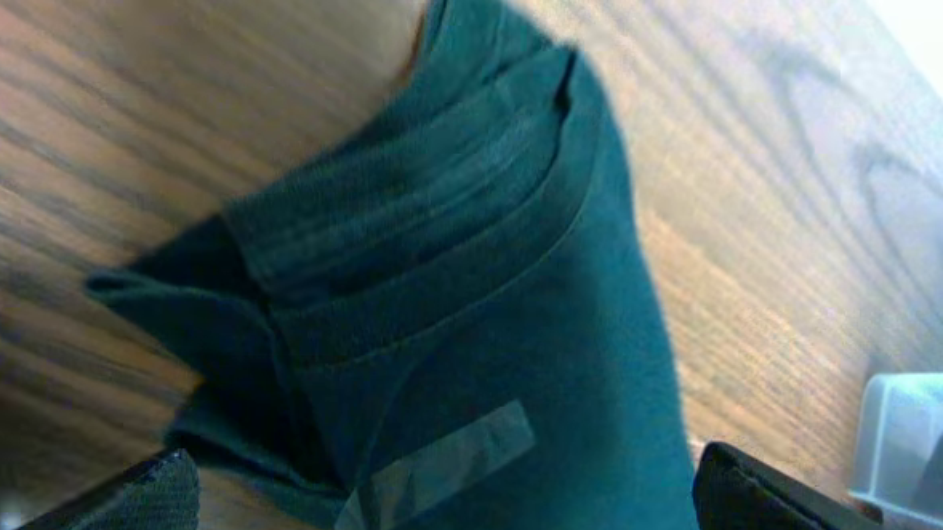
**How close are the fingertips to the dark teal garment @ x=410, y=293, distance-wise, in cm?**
~6.4cm

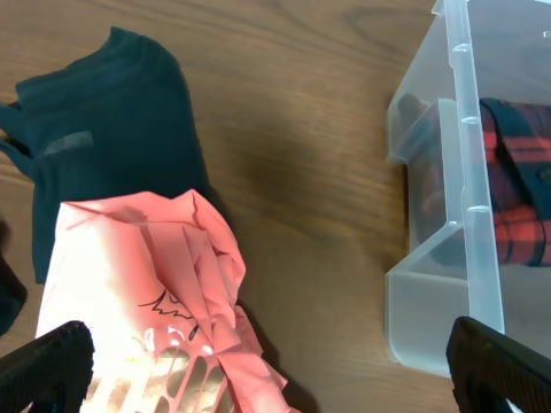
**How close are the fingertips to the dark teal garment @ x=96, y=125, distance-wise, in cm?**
~23.8cm

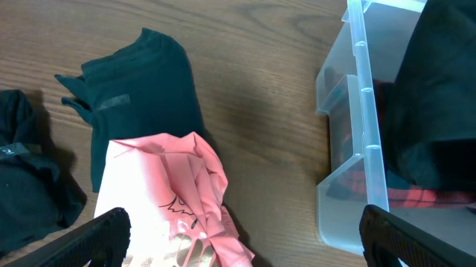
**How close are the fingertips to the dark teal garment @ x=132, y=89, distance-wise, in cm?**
~24.1cm

